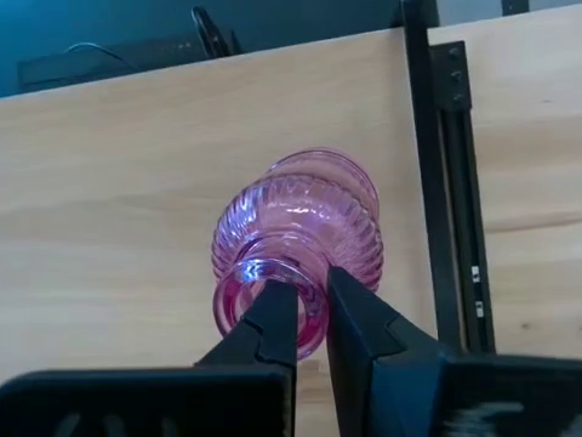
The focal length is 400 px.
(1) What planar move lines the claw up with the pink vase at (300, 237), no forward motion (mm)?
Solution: 3 millimetres left; 11 millimetres up
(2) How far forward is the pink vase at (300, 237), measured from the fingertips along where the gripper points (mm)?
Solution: Roughly 10 millimetres
